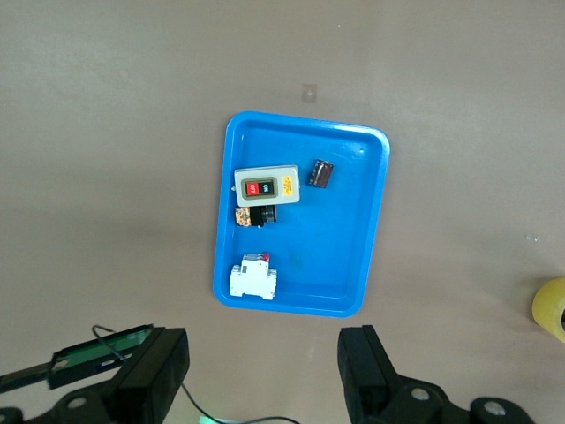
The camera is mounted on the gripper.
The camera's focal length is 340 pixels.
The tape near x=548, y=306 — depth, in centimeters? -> 60.7 centimeters.
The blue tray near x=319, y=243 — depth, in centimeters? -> 60.8 centimeters.
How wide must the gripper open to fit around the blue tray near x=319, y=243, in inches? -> 10.4 inches.
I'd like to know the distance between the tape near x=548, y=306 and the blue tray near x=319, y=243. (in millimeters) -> 427 millimeters.
